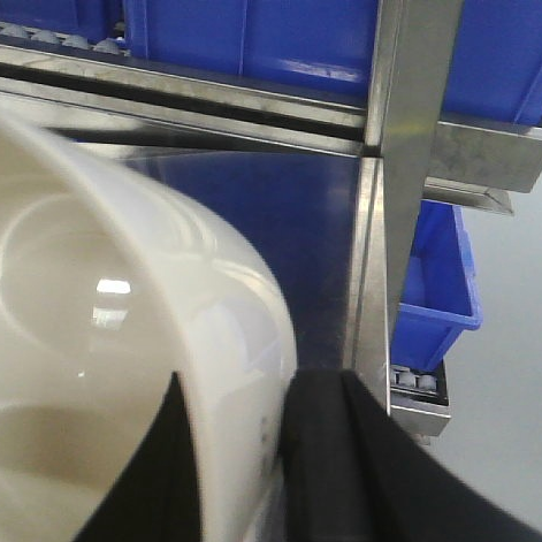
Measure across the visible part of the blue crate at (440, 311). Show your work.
Actual size ≈ 30.0 cm
Opposite edges: (428, 370), (461, 217)
Apparent size = √((461 - 428)² + (370 - 217)²) = 157 px
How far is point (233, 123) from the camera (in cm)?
55.4
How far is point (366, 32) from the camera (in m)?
0.529
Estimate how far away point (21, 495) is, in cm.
16.1
